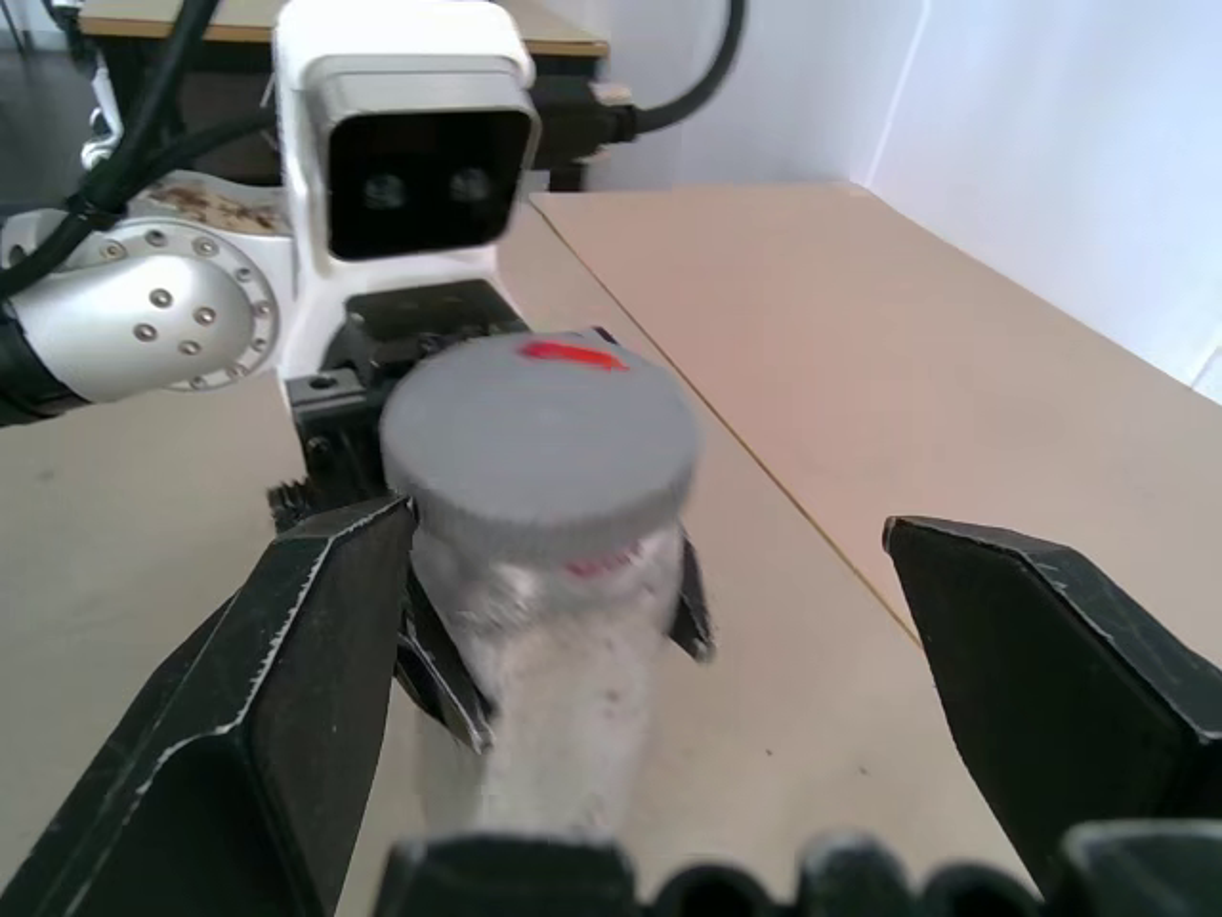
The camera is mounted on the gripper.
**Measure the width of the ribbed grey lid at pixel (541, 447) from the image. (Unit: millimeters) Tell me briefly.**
The ribbed grey lid at pixel (541, 447) is roughly 48 mm across.

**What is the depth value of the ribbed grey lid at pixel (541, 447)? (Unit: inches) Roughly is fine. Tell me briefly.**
The distance from the camera to the ribbed grey lid at pixel (541, 447) is 4 in.

